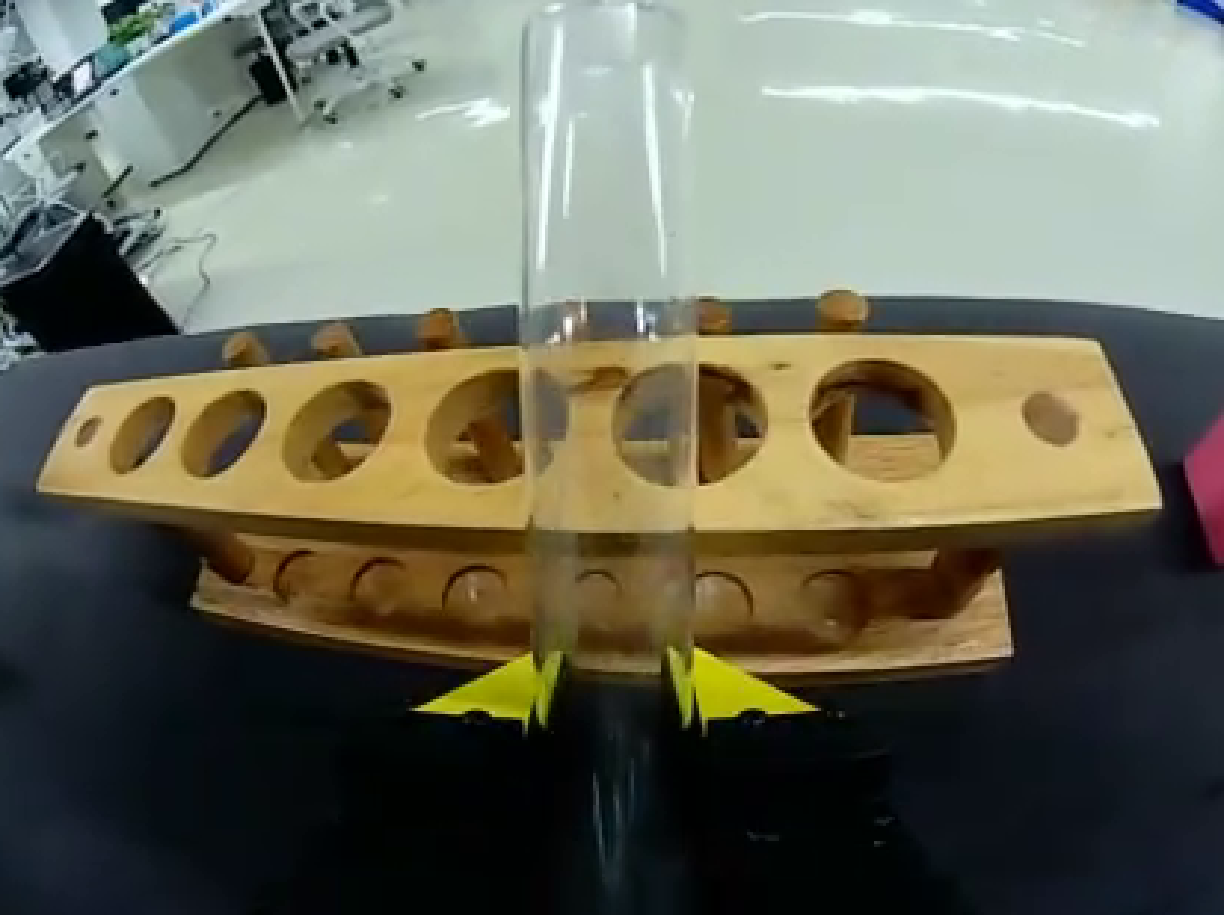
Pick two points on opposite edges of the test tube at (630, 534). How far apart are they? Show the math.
Real size ≈ 2.2 cm
Endpoints: (529, 534), (689, 534)
Size in the image = 689 - 529 = 160 px
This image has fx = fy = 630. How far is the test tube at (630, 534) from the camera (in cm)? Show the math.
Distance = focal length × real size / size in the image = 630 × 2.2 / 160 = 8.7 cm
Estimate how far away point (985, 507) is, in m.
0.076
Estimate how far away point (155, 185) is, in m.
2.560
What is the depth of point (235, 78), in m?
2.739
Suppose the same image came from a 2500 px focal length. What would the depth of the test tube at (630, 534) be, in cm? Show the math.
Distance = focal length × real size / size in the image = 2500 × 2.2 / 160 = 34.4 cm
